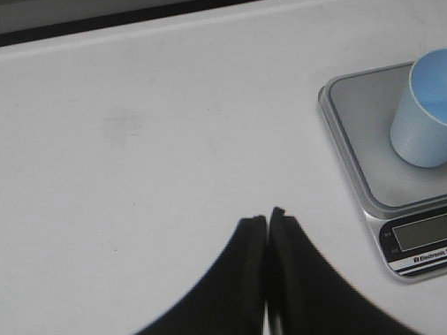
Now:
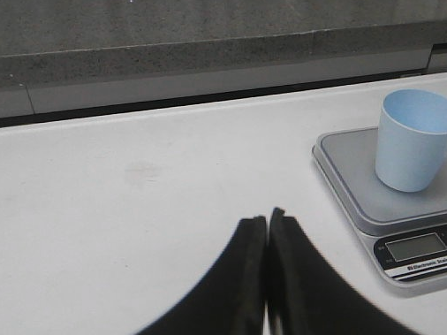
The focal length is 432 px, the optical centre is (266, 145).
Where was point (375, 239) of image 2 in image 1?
[381, 222]
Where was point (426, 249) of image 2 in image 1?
[435, 235]
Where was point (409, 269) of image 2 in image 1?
[415, 261]
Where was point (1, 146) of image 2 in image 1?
out of view
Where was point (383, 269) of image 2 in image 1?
[388, 261]
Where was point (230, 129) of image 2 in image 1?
[222, 55]
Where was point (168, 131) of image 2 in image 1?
[148, 59]
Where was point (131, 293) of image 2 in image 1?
[122, 284]
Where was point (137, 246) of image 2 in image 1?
[124, 224]
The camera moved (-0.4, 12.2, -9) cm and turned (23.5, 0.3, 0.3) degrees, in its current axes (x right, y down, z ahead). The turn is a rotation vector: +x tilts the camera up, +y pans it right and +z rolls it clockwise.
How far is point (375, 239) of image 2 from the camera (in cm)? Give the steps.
Same point in image 1: (381, 222)
Lens distortion: small
Without the rotation = (381, 222) rotated by (-23.5, -0.3, -0.3) degrees = (400, 431)
Shift in y = 431 - 239 = 192 px
Pixels from centre = 431 - 145 = 286 px
Depth = (focal length · move down - pixels from centre · move ahead) / shift = (432 · 12.2 - 286 · (-9)) / 192 = (5270.4 - (-2574)) / 192 = 7844.4 / 192 = 40.9 cm
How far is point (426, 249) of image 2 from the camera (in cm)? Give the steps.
Same point in image 1: (435, 235)
Lens distortion: small
Without the rotation = (435, 235) rotated by (-23.5, -0.3, -0.3) degrees = (467, 449)
Shift in y = 449 - 249 = 200 px
Pixels from centre = 449 - 145 = 304 px
Depth = (focal length · move down - pixels from centre · move ahead) / shift = (432 · 12.2 - 304 · (-9)) / 200 = (5270.4 - (-2736)) / 200 = 8006.4 / 200 = 40.0 cm
